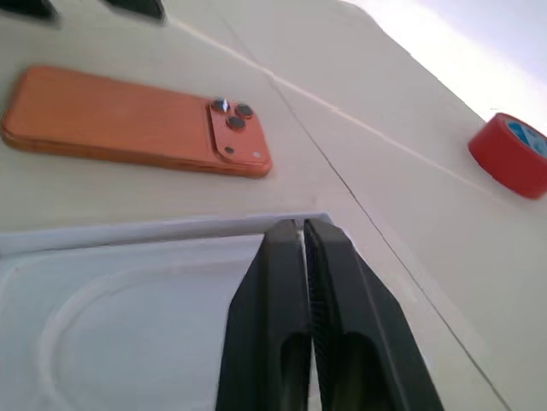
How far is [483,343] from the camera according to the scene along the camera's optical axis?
225 millimetres

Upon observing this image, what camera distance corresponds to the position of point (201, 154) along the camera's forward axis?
0.761 feet

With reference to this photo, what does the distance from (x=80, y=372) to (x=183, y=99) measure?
20.1 cm

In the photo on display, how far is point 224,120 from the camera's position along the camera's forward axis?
0.27 meters

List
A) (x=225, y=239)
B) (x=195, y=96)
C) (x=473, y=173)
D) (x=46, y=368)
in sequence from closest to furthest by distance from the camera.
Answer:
1. (x=46, y=368)
2. (x=225, y=239)
3. (x=195, y=96)
4. (x=473, y=173)

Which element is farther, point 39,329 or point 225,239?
point 225,239

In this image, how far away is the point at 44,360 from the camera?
132mm

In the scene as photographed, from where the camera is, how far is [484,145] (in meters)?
0.42

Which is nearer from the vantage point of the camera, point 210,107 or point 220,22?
point 210,107

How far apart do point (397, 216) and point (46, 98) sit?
0.901 feet

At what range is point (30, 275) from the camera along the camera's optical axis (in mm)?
150

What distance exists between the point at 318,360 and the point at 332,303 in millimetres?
12

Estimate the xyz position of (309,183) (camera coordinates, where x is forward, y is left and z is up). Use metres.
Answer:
(0.273, -0.033, 0.017)

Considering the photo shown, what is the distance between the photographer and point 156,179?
0.700ft

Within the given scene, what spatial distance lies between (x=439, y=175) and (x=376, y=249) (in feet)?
0.58

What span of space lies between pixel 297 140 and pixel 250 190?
92mm

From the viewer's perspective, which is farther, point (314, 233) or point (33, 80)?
point (33, 80)

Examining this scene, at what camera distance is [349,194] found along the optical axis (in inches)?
11.14

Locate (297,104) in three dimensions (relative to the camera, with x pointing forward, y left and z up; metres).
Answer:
(0.352, -0.029, 0.105)

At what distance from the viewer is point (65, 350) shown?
137mm

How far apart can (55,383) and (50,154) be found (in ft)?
0.42

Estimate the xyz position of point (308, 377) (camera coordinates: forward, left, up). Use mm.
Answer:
(60, -7, -31)

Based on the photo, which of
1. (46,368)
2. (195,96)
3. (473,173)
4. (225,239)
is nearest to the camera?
(46,368)
